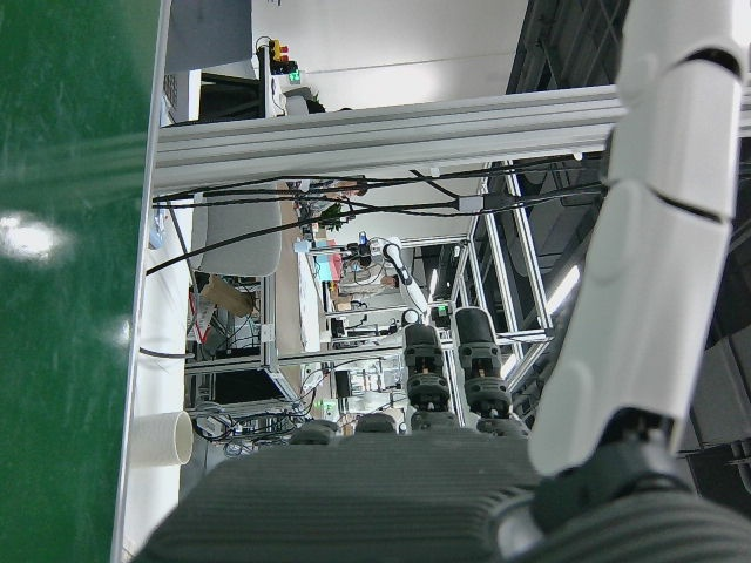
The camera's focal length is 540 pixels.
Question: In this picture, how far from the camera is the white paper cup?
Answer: Roughly 32.5 inches.

